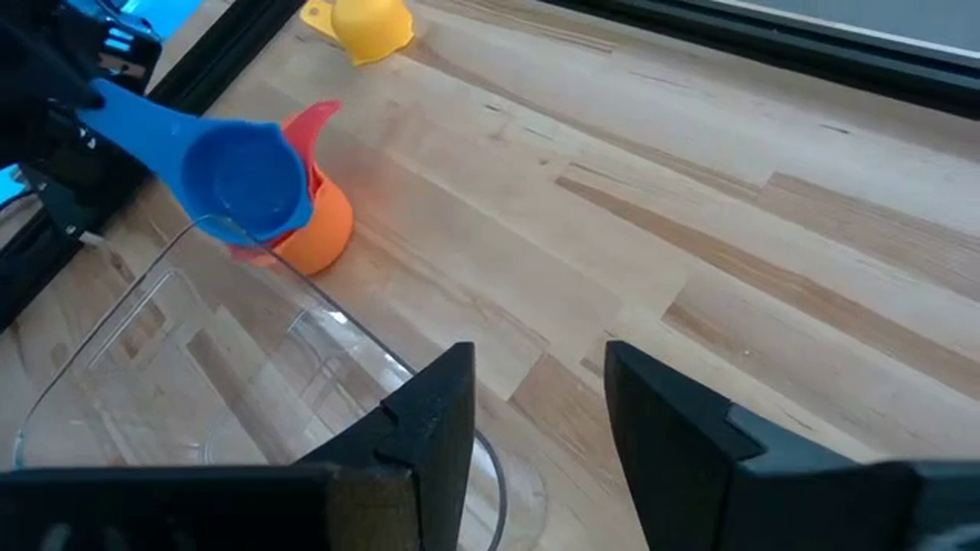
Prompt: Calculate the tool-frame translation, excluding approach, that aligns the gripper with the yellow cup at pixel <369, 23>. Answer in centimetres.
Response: The gripper should go 12.7 cm to the left and 11.1 cm up.

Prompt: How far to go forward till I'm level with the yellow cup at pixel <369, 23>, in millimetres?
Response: 393 mm from the fingertips.

